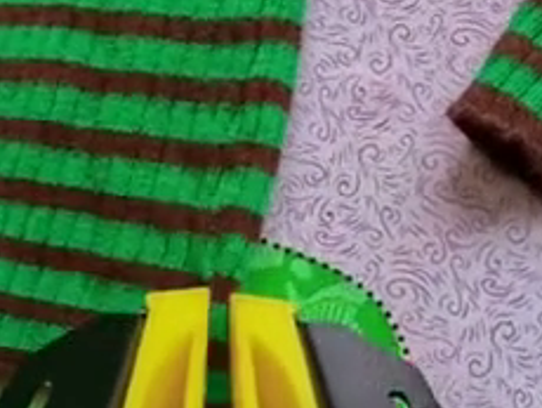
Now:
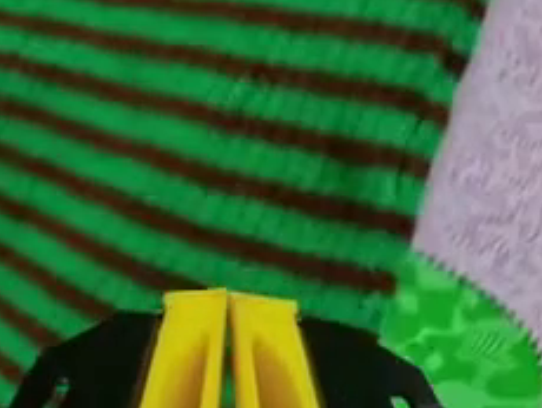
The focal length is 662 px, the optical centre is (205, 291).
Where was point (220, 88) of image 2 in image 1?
[0, 104]
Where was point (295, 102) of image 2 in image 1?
[76, 101]
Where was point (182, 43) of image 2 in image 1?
out of view
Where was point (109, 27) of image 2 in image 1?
out of view
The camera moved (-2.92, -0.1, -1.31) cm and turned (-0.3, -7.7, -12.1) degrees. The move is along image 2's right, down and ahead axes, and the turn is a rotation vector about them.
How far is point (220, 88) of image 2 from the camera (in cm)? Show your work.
In image 1: (0, 104)
Lens distortion: too large to triangulate
Estimated depth: about 21.9 cm
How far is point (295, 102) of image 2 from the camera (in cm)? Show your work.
In image 1: (76, 101)
Lens distortion: too large to triangulate
Estimated depth: about 20.9 cm
